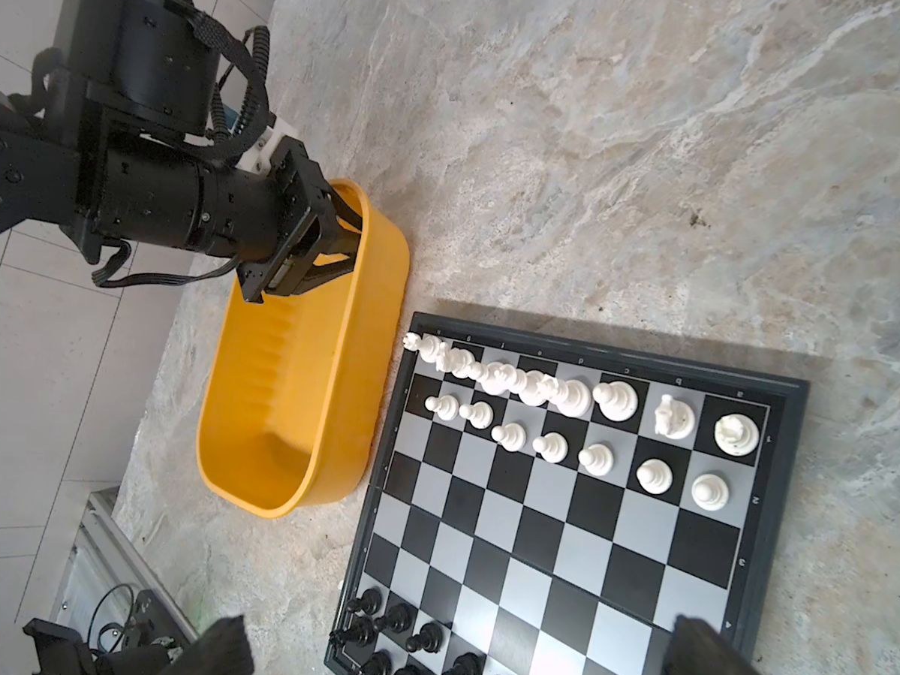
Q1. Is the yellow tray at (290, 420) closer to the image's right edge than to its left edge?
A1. no

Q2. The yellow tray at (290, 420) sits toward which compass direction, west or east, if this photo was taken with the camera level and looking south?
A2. east

